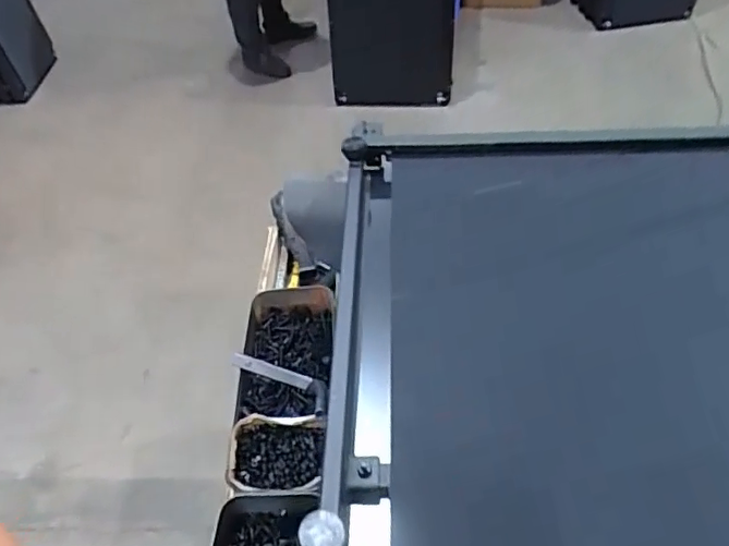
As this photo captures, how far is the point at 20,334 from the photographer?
185.6 cm

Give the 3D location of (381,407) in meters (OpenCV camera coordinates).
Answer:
(0.018, 0.136, 0.616)

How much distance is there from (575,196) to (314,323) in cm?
44.9

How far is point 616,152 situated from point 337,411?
0.440 meters

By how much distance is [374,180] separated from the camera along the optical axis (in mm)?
723

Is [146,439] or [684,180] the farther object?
[146,439]

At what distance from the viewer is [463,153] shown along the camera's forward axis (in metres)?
0.709

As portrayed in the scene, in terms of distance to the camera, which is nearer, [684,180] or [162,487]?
[684,180]

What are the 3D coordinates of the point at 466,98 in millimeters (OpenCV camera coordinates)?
(428, -729, 2547)

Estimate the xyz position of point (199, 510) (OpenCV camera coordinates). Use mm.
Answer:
(-362, 522, 1336)

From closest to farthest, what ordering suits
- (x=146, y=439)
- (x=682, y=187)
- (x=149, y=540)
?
(x=682, y=187) < (x=149, y=540) < (x=146, y=439)

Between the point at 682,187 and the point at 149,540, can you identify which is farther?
the point at 149,540

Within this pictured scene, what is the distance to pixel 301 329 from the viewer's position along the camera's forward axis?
0.921m

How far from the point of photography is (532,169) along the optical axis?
66.6 cm

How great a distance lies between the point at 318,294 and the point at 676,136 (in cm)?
52.1

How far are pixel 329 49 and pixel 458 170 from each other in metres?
2.257

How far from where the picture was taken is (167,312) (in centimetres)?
187.9

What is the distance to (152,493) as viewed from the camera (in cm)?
137.8

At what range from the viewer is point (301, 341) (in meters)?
0.905

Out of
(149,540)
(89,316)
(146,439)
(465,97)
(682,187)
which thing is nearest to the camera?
(682,187)

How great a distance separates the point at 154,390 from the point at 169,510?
36.2 cm

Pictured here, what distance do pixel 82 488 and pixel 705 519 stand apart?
4.316ft

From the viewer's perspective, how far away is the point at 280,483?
733 millimetres
